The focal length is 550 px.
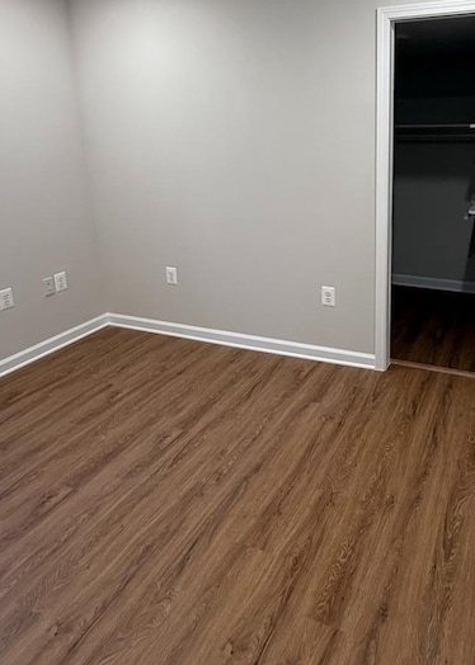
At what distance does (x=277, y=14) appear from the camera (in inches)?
123

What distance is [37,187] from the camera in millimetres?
3809

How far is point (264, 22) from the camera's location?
3.19 metres

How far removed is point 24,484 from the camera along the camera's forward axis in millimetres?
2674

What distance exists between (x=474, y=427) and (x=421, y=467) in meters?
0.49

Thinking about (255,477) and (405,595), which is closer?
(405,595)

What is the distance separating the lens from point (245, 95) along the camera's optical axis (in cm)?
340

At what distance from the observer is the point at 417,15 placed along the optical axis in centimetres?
276

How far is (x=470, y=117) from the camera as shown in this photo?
463 cm

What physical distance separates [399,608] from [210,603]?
0.63 metres

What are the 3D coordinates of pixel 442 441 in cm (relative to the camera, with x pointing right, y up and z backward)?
(104, -54, -274)

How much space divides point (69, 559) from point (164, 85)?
2943 mm

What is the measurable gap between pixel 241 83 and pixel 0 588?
2.95 meters

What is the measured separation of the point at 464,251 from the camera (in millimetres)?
4949

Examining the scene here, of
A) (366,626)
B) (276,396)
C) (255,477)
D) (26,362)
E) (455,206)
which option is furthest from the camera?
(455,206)

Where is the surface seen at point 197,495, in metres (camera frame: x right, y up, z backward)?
(-0.17, -0.71, -2.49)

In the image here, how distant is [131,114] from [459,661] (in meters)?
3.64

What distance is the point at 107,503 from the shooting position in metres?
2.49

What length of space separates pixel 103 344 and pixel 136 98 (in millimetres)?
1815

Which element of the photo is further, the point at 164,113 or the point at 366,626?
the point at 164,113

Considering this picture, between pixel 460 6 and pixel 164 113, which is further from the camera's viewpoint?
pixel 164 113

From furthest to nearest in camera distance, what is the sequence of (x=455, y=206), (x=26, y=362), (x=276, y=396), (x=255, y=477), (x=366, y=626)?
(x=455, y=206) → (x=26, y=362) → (x=276, y=396) → (x=255, y=477) → (x=366, y=626)

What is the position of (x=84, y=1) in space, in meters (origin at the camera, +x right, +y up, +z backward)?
(-1.07, 2.32, -3.73)
